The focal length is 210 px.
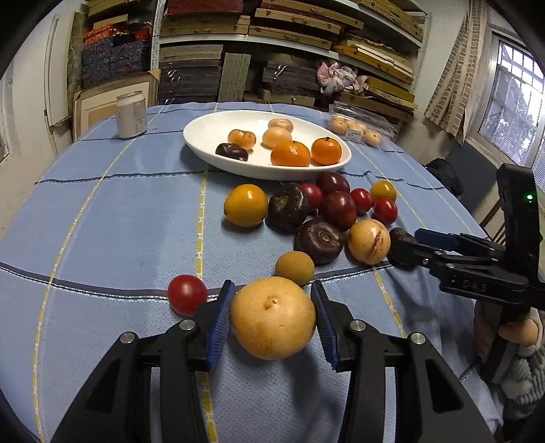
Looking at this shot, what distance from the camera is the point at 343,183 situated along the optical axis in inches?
8.64

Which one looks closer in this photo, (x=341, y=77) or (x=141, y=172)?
(x=141, y=172)

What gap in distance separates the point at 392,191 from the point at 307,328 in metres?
0.231

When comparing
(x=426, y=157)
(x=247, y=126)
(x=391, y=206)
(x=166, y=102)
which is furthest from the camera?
(x=426, y=157)

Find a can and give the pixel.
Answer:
(131, 115)

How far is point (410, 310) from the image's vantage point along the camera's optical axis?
0.511ft

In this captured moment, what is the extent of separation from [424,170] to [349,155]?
1.089 feet

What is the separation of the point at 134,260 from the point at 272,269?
0.119 m

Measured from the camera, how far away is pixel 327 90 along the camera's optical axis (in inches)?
42.61

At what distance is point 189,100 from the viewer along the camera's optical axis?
3.491ft

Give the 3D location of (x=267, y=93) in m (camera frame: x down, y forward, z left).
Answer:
(-0.886, 1.132, 0.038)

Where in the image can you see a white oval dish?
[201,146]

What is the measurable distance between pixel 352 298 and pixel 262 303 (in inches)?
3.94

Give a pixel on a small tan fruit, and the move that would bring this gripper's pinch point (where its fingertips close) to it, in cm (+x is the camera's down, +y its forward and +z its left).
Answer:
(294, 268), offset (-0.9, 1.6, -1.5)

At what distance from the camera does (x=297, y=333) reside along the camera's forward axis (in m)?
0.088

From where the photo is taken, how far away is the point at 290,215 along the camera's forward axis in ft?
0.598

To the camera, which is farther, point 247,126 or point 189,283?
point 247,126

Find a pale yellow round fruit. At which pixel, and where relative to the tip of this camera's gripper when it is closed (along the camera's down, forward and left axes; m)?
(272, 320), offset (0.005, -0.042, 0.000)

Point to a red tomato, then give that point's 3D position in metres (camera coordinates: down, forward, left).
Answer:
(186, 293), at (0.038, 0.118, 0.054)

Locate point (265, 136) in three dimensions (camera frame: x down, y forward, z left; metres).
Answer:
(-0.148, 0.301, 0.014)

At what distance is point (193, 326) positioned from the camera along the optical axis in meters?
0.072

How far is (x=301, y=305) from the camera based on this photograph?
0.096m
